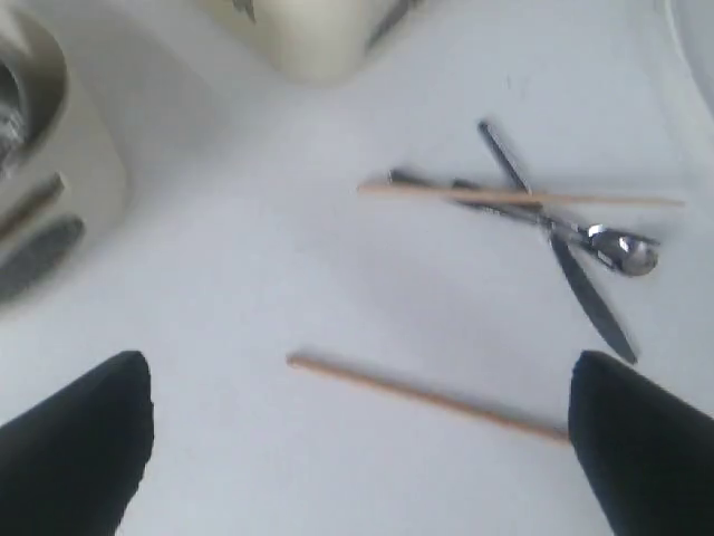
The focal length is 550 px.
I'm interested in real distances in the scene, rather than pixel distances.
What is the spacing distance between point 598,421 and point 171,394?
29.2 cm

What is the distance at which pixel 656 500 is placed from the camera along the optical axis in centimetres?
9.0

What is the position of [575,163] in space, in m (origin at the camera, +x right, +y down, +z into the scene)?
(0.170, -0.062, 0.427)

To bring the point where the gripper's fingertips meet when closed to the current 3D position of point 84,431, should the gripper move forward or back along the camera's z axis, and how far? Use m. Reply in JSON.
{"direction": "back", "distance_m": 0.028}

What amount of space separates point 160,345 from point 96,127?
14.4 centimetres

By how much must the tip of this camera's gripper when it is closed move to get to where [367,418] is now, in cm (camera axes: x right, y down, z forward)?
(0.6, 8.0, 23.4)

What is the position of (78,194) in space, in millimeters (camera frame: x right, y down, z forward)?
(-146, -25, 292)

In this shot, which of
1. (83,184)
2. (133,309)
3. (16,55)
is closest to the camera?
(16,55)

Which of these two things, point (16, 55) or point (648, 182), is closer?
point (16, 55)

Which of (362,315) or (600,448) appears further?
(362,315)

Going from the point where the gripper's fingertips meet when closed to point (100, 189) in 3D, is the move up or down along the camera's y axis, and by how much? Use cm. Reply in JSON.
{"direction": "up", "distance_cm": 6.2}

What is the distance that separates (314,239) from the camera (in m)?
0.39

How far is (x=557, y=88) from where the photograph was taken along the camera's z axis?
448mm

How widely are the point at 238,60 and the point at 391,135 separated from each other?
131 millimetres

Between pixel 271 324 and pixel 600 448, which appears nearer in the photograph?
pixel 600 448

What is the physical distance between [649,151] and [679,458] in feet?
1.35

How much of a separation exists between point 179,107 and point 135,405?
335 mm

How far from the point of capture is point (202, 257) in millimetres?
373

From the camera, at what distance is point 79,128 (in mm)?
256

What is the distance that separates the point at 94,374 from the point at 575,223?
0.37 m

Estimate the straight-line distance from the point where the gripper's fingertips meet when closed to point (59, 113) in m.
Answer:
0.20

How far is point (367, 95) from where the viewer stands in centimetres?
42.8

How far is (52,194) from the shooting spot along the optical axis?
0.27 metres

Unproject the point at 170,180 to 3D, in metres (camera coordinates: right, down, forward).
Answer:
(-0.130, -0.044, 0.387)

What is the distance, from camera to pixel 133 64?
41.2 centimetres

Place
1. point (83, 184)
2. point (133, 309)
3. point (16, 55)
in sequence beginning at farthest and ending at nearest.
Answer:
1. point (133, 309)
2. point (83, 184)
3. point (16, 55)

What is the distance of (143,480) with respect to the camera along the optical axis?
12.86 inches
